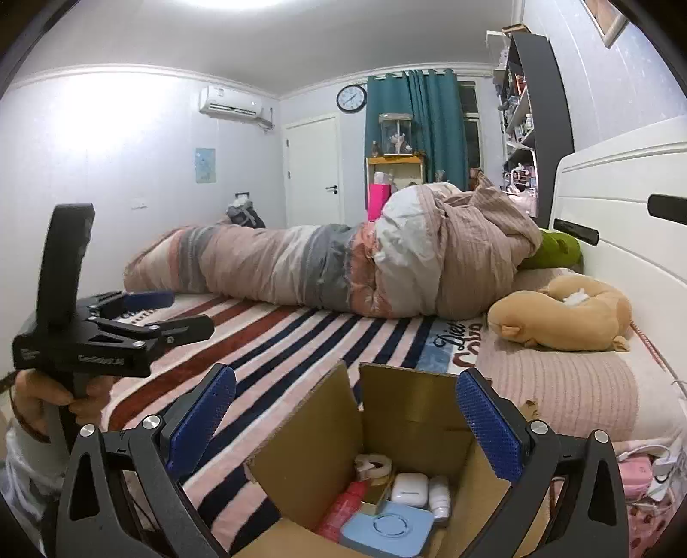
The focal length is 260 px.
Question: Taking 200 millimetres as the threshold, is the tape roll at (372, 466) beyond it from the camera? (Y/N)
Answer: Y

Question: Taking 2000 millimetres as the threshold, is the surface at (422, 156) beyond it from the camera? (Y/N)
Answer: Y

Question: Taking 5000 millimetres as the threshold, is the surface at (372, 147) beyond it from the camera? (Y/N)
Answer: N

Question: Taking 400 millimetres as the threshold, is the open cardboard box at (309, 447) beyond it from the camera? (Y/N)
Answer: N

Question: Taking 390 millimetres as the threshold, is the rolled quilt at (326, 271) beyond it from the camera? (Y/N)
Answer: Y

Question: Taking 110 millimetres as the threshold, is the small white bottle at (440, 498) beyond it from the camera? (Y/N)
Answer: Y

